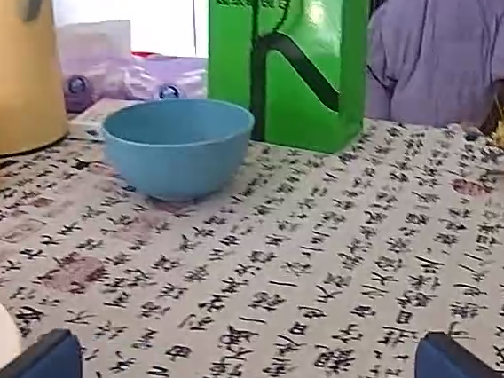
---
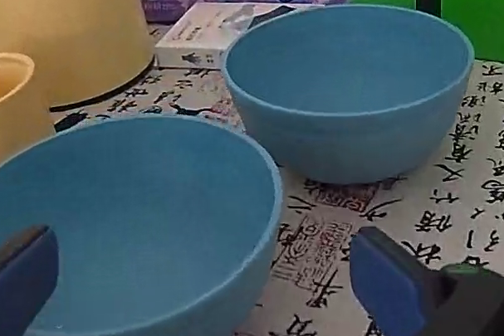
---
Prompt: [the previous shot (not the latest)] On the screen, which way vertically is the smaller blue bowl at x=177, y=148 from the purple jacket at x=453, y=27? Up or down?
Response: down

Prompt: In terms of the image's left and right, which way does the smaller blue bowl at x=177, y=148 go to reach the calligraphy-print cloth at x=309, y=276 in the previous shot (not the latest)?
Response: right

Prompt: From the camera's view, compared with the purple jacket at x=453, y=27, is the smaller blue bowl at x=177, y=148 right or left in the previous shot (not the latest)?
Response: left

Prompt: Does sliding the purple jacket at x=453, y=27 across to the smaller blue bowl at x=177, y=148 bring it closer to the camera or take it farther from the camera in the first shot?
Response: closer

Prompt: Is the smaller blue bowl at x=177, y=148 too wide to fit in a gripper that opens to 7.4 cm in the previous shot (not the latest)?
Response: yes

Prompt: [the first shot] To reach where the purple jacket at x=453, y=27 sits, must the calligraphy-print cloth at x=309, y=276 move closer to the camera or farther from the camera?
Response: farther

